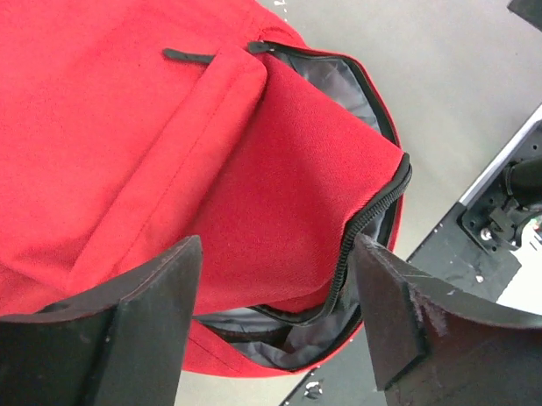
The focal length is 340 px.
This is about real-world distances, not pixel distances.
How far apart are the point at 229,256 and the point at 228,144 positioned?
99mm

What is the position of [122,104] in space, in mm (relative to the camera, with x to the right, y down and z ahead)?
(-116, -77, 266)

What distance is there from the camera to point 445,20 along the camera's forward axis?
43.1cm

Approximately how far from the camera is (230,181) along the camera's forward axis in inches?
10.73

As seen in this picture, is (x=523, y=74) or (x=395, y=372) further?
(x=523, y=74)

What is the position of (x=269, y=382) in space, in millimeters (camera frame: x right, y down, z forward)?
(-1, 180, 343)

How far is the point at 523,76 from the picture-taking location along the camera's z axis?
1.474 feet

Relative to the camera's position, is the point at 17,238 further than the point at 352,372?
No

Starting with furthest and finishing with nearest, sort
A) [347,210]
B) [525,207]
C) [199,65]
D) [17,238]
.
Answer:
[525,207]
[199,65]
[17,238]
[347,210]

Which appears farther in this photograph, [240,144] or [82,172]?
[240,144]

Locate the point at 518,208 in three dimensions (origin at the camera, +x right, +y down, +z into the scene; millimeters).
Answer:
(299, 6, 407)

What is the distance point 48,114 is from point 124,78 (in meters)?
0.062

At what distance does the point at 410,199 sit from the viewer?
39.6 cm

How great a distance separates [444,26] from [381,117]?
204 millimetres

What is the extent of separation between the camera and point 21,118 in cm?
24.5

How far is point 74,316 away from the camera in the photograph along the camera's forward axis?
0.209 feet

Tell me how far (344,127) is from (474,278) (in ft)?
0.962

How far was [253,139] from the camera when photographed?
0.278 meters

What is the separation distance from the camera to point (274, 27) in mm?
324

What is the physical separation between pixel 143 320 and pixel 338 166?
0.149 metres

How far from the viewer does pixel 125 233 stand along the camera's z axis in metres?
0.249

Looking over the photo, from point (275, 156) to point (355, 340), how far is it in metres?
0.232

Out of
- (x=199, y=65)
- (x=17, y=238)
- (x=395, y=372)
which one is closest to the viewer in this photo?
(x=395, y=372)
